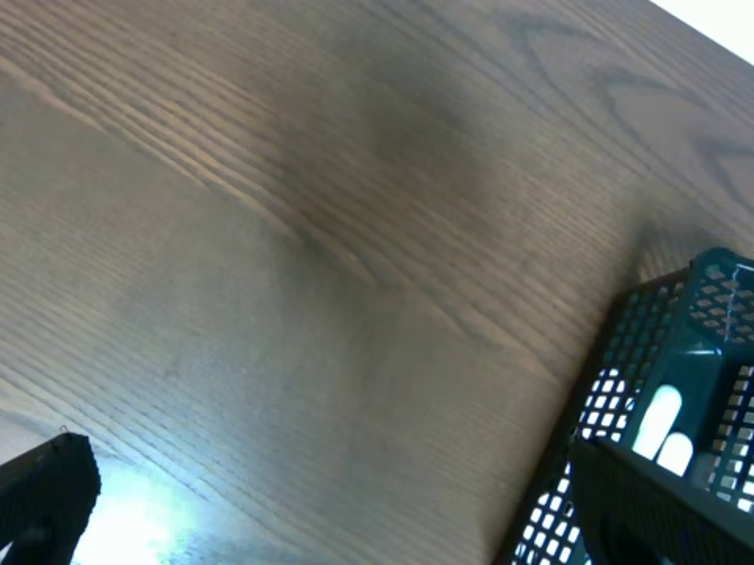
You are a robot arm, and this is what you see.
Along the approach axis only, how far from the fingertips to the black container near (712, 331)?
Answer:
10.3 inches
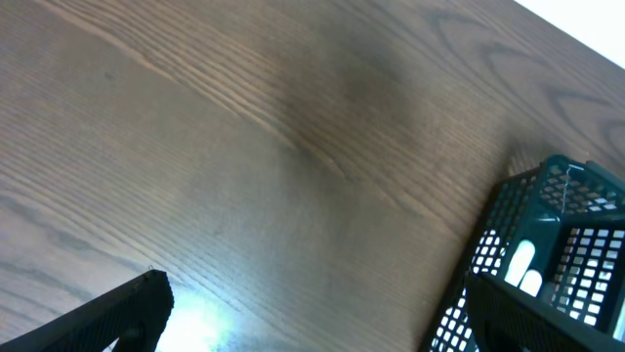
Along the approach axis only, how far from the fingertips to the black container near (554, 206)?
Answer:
10.3 inches
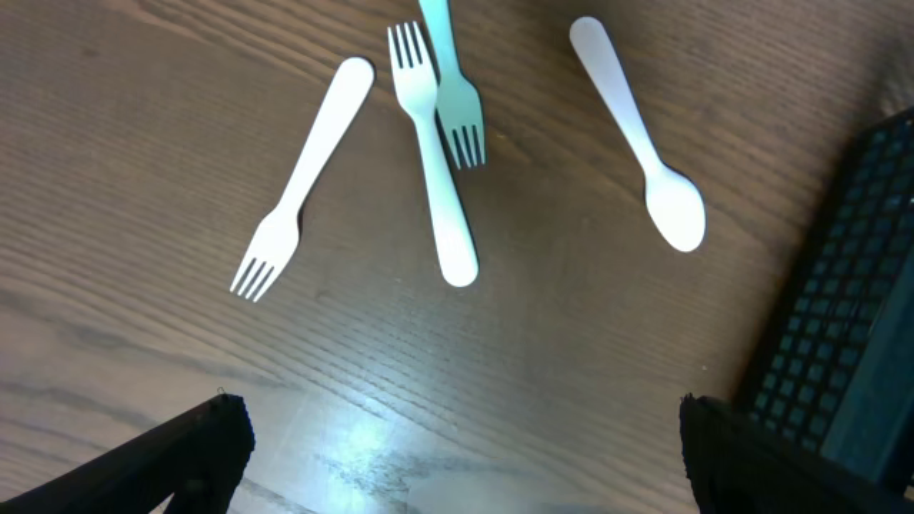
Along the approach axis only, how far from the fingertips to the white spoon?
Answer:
7.9 inches
